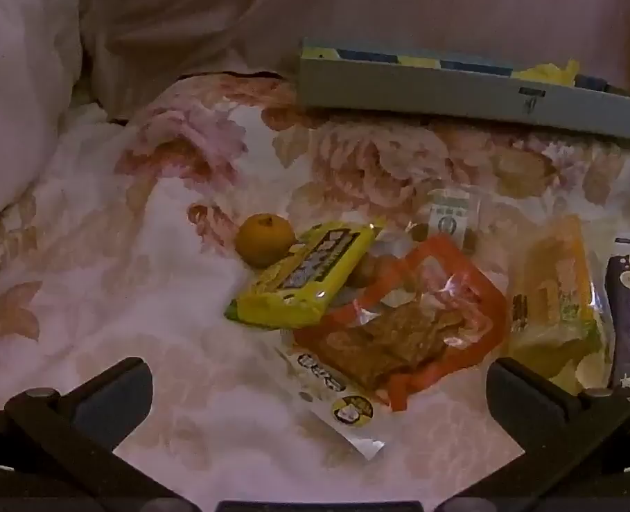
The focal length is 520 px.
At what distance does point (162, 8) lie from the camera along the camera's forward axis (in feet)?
1.515

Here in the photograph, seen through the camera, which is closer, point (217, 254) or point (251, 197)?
point (217, 254)

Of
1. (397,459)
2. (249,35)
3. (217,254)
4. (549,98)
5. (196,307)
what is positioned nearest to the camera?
(397,459)

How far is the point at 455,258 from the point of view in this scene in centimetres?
32.4

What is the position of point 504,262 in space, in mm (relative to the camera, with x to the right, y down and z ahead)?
(135, 5, 354)

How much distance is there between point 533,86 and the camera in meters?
0.367

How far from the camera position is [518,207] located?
398 millimetres

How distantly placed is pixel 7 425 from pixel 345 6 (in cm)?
63.0

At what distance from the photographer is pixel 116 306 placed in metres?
0.278

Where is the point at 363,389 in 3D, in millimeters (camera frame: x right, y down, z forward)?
(23, 65, 246)

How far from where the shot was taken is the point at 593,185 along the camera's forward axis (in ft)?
1.320

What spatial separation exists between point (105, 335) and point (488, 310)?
21.9 centimetres

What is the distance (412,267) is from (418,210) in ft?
0.282

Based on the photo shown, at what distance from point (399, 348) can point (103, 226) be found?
0.224 m

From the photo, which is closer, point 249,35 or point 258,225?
point 258,225

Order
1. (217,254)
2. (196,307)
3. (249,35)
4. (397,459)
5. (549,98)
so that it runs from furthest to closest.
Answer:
(249,35) → (549,98) → (217,254) → (196,307) → (397,459)

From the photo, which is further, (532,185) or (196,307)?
(532,185)

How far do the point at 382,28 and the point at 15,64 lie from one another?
0.466 meters

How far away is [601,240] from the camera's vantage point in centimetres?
37.0

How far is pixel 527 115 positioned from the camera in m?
0.380

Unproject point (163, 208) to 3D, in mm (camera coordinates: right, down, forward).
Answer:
(-103, -32, 343)

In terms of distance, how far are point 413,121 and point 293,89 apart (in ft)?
0.370

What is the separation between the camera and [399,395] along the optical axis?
24.8 cm
